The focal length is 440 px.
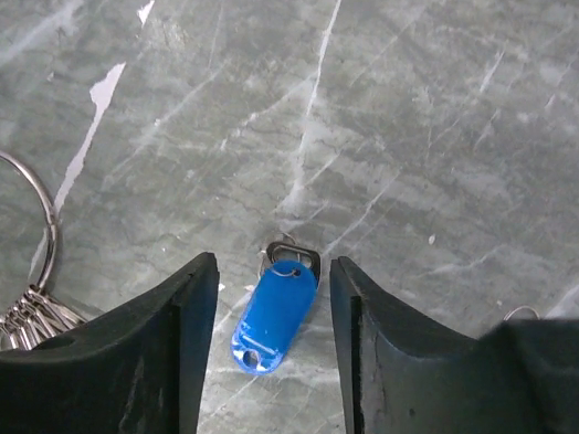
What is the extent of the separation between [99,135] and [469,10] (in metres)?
0.158

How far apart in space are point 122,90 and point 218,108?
4.3 cm

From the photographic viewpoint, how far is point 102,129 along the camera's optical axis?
0.606ft

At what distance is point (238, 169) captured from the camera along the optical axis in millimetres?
177

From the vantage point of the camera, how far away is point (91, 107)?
0.185 metres

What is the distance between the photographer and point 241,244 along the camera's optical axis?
0.177 meters

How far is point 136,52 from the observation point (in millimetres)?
182

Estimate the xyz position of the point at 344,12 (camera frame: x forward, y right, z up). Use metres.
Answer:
(0.171, 0.022, 0.081)

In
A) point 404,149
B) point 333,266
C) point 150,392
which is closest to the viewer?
point 150,392

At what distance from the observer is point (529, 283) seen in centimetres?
16.3

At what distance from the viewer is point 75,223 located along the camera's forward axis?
18.6 cm

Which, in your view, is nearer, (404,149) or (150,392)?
(150,392)

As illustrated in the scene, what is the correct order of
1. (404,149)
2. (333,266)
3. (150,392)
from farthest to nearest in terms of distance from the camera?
(404,149), (333,266), (150,392)

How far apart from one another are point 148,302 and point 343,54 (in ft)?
0.402

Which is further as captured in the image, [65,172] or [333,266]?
[65,172]

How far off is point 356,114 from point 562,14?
0.085 meters

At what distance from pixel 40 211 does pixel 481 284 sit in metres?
0.186

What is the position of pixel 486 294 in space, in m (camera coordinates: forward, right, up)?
(0.165, 0.075, -0.029)

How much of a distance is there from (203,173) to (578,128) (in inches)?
5.73

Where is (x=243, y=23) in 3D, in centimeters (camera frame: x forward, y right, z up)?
(17.6, -1.9, 7.9)

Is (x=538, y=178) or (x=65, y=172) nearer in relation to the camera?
(x=538, y=178)

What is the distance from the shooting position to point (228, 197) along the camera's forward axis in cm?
17.8

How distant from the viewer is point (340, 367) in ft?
0.415
